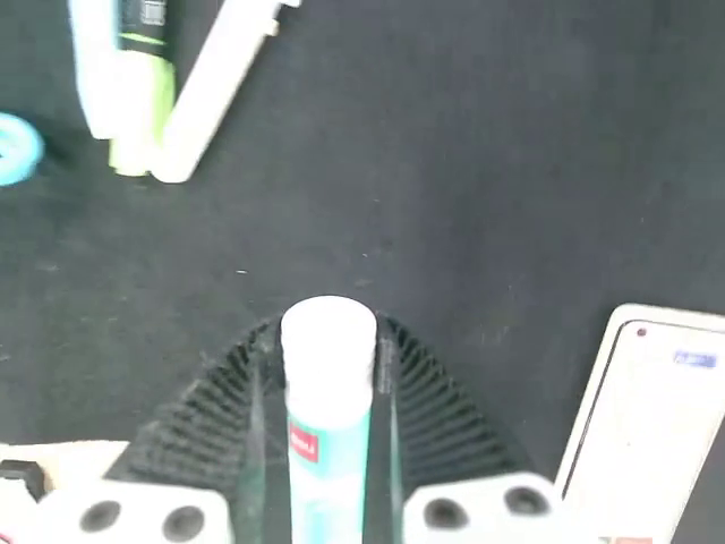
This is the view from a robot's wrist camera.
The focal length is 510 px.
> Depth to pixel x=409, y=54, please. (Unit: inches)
7.7 in
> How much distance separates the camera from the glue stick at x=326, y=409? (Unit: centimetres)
12.3 cm
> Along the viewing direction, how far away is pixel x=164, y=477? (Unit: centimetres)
8.1 cm
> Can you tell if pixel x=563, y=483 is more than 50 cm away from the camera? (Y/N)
N
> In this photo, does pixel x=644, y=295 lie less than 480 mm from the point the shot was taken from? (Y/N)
Y
